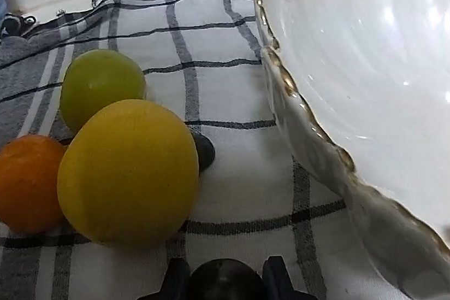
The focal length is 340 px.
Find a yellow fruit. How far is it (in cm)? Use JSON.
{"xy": [127, 186], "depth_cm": 10.8}
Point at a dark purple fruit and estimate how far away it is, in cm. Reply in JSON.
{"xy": [224, 289], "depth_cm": 10.5}
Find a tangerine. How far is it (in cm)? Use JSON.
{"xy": [21, 176], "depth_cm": 12.3}
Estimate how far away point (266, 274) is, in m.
0.113
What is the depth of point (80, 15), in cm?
27.1
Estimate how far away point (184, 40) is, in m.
0.242
